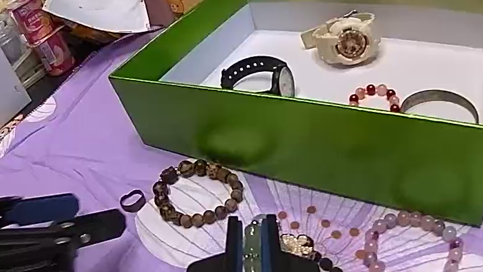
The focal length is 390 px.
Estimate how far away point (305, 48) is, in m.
0.387
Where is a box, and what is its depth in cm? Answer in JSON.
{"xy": [441, 26], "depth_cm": 32.4}
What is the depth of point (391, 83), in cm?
31.0
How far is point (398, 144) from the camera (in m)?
0.183
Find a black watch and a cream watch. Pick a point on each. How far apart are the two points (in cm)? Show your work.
Black watch: pixel (250, 65), depth ≈ 35.8 cm
Cream watch: pixel (347, 40), depth ≈ 32.8 cm
Offset across the image ≈ 8.8 cm
Depth offset = 35.8 - 32.8 = 3.0 cm
Total distance = √(offset across the image² + depth offset²) = √(8.8² + 3.0²) = 9.3 cm
